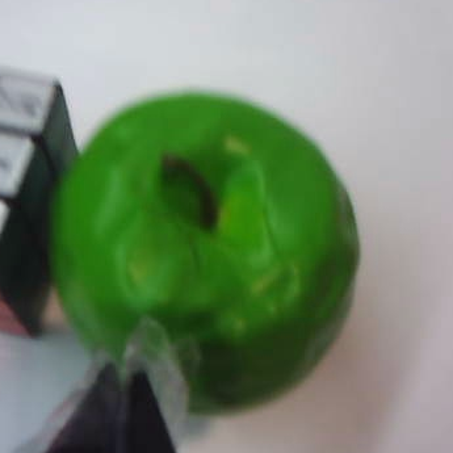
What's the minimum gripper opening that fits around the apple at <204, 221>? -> 7.4 centimetres
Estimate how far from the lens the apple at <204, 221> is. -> 13.5 centimetres
